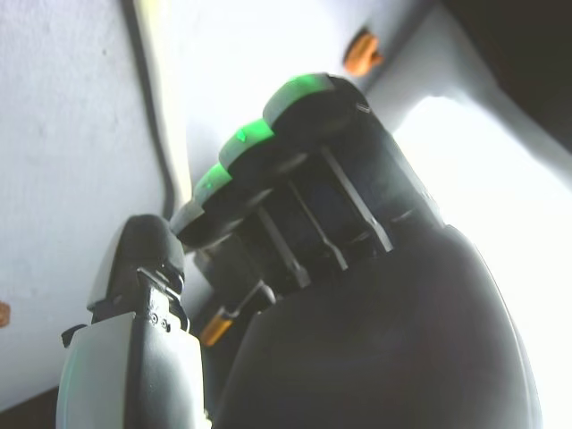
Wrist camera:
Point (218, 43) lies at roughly 9.8 in from the camera.
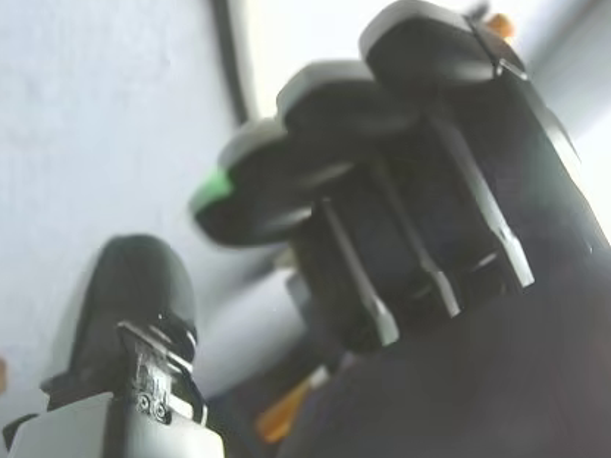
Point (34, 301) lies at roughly 13.4 in from the camera.
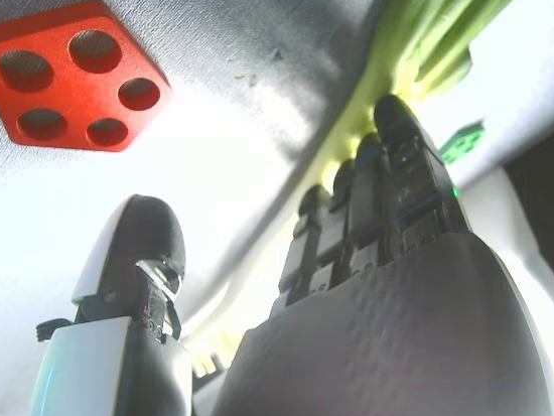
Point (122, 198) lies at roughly 6.3 in from the camera.
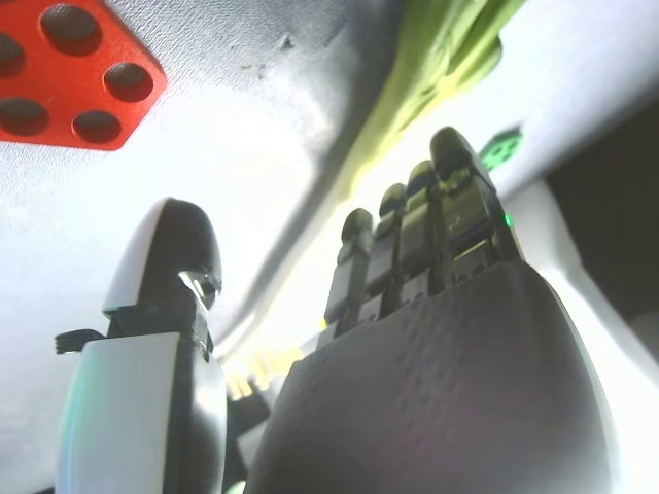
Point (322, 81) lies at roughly 5.5 in from the camera.
